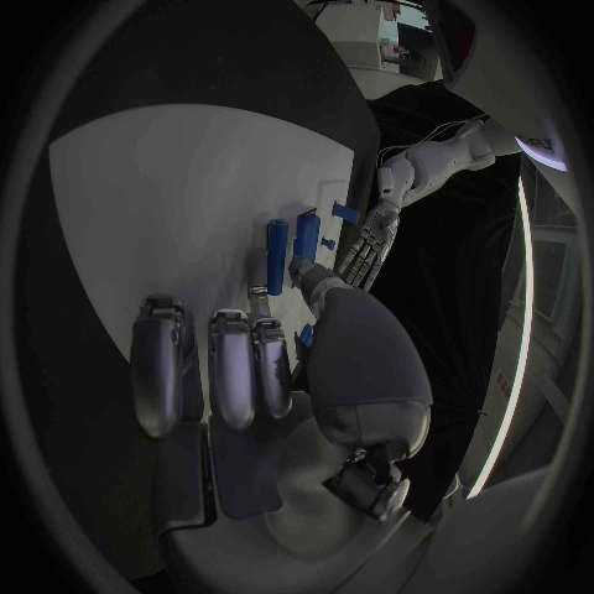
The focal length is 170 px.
I need the actual distance from pixel (204, 379) to pixel (394, 198), not the on-screen one.
approx. 51.7 centimeters
I need the actual distance from pixel (198, 171) to pixel (396, 185), not the on-screen one.
approx. 48.4 centimeters
I need the actual distance from pixel (269, 183) to pixel (155, 204), not the on-screen one.
approx. 8.7 centimeters
